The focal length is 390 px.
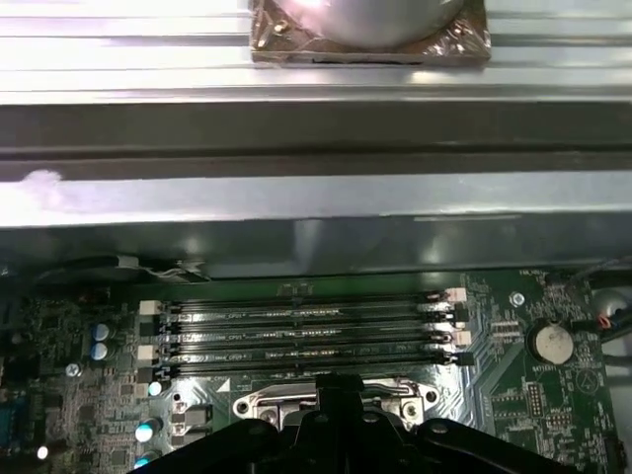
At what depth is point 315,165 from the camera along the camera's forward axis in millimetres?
60

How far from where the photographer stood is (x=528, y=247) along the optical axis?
15.9cm

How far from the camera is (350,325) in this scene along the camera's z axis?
0.20 metres

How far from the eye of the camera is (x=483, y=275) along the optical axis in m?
0.21

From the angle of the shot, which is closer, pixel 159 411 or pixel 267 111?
pixel 267 111

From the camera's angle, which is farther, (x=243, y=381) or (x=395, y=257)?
(x=243, y=381)

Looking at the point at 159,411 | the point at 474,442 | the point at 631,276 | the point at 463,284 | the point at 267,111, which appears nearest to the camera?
the point at 267,111

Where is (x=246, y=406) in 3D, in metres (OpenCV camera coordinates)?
(-0.035, 0.082, 0.194)

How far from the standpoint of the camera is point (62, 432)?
18.7 centimetres

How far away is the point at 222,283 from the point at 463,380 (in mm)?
135

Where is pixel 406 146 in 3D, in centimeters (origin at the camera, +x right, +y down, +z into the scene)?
(1.4, -1.5, 6.1)

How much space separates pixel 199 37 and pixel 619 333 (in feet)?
1.04

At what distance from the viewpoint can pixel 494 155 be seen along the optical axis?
62 millimetres

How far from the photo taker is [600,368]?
8.13 inches

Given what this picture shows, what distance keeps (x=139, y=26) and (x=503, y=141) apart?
0.28m

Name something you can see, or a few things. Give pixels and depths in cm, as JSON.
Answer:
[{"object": "round coin battery", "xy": [549, 343], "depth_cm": 20.2}]

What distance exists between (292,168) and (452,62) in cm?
24.7

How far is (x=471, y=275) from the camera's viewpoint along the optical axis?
8.39 inches
